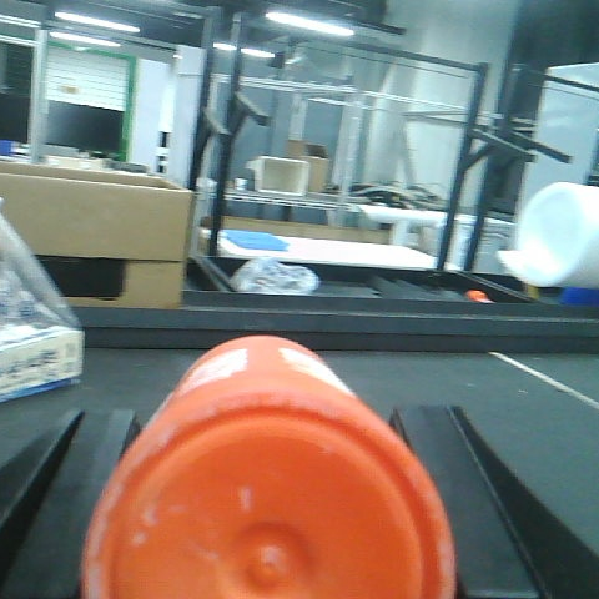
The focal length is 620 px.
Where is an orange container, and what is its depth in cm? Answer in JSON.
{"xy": [270, 487], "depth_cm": 8.2}
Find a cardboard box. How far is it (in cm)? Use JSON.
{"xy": [44, 232], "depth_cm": 97.1}
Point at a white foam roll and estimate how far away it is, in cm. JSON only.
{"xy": [585, 237], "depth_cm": 179.5}
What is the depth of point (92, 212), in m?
0.991
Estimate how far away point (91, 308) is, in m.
1.014
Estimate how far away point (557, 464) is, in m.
0.869
